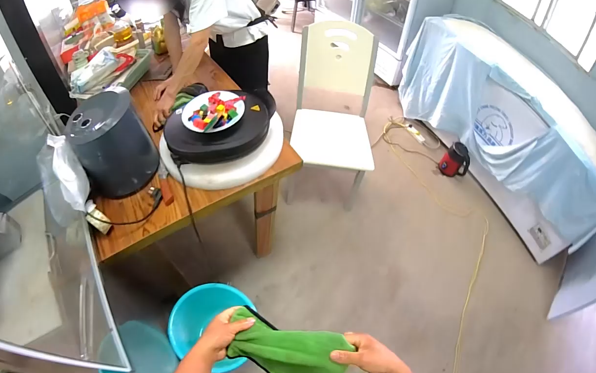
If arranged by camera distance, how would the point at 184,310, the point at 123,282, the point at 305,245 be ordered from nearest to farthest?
the point at 123,282
the point at 184,310
the point at 305,245

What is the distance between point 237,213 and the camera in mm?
1419

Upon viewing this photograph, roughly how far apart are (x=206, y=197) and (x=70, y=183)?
401 mm

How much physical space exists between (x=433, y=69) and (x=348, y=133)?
92.1 cm

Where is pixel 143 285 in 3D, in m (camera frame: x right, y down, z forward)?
(-0.539, 0.334, 0.907)

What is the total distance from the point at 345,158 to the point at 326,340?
98.4 cm

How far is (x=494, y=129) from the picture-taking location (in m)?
1.572

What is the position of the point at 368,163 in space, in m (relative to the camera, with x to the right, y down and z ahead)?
(0.322, -0.112, 1.348)

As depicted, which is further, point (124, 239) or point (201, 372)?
point (124, 239)

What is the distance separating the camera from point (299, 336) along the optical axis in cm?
47.1

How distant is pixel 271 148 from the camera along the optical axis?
3.119 feet

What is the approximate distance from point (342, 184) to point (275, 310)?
0.783 m

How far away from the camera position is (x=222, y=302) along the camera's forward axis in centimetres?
106.5

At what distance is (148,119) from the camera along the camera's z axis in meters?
1.059

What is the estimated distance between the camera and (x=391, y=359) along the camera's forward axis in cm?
41.4

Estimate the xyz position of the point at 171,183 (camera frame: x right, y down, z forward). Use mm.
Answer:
(-387, -17, 871)

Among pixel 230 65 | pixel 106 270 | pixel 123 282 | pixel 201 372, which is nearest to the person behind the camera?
pixel 201 372

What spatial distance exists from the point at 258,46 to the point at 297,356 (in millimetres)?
1215

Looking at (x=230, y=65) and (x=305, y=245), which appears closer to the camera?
(x=230, y=65)

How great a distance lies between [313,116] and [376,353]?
1.311m

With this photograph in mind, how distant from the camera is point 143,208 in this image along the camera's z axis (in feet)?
2.683

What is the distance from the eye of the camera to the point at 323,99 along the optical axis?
2060 mm
